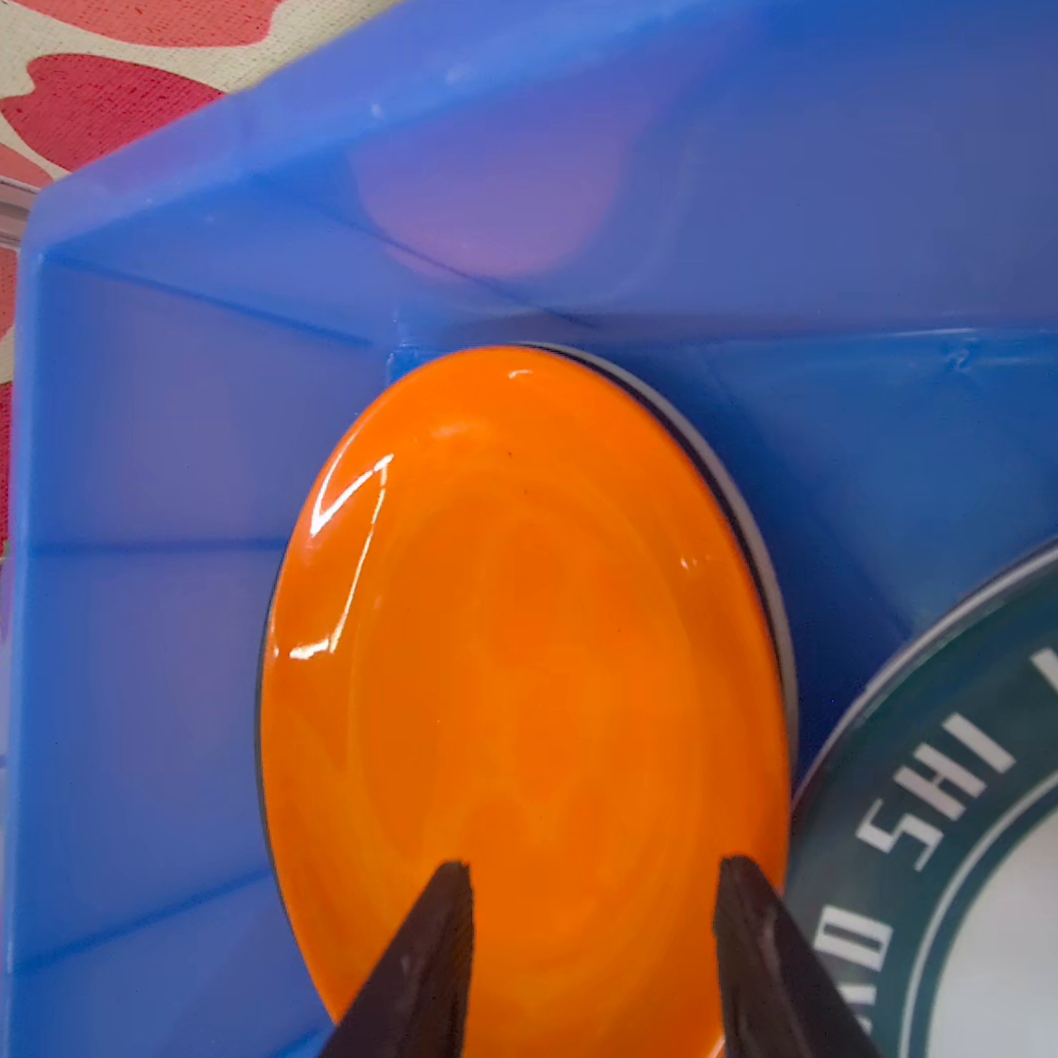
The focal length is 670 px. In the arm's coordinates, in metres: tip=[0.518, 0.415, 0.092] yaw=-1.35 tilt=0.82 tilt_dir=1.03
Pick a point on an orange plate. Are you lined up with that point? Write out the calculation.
Orange plate: pixel (524, 687)
Spot straight below the gripper: (701, 820)
Offset right in the picture ≈ -0.048 m
Offset up in the picture ≈ 0.017 m
Picture right, in the arm's axes = (cos(yaw), sin(yaw)) = (cos(-1.35), sin(-1.35)) = (0.219, -0.976)
Picture up, in the arm's axes = (-sin(yaw), cos(yaw)) = (0.976, 0.219)
Move = offset right × picture right + offset up × picture up = -0.048 × (0.219, -0.976) + 0.017 × (0.976, 0.219) = (0.006, 0.051) m
Target = tip + move = (0.518, 0.415) + (0.006, 0.051) = (0.524, 0.466) m
Distance to move = √(0.006² + 0.051²) = 0.051 m
Lined up (within 0.02 m)? 0.051 ≥ 0.02, so no
